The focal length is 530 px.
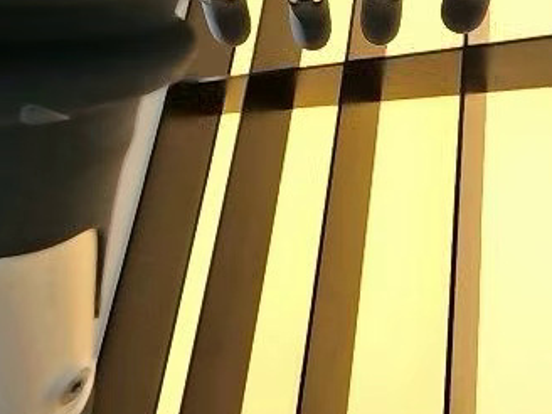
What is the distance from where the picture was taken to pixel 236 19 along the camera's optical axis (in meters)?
0.182

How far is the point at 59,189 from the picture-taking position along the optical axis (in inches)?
2.56

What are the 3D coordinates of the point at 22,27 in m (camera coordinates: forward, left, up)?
(0.055, 0.026, 0.018)

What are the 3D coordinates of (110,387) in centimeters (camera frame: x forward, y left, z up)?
(92.5, 27.5, -30.1)

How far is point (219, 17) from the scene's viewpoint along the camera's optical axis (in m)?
0.181

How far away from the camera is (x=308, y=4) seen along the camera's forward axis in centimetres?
16.1

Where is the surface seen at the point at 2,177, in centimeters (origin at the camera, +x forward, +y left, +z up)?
(6.1, 3.0, 0.3)

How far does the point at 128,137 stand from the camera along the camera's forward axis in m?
0.070

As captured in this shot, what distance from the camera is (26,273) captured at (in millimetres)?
68

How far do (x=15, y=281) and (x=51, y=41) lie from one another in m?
0.030

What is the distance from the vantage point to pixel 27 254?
0.220 ft

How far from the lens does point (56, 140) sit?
0.062 meters

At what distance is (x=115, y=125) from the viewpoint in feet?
0.215
